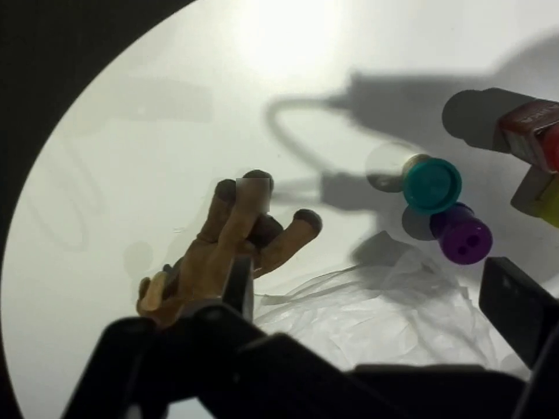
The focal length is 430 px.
If you counted objects on each side of the photo's vertical midline, which side's count, left or right, would leave out the teal lid?
Left
For a narrow frame that holds only half the photo, left or right, which half should go in so the teal lid is excluded?
Left
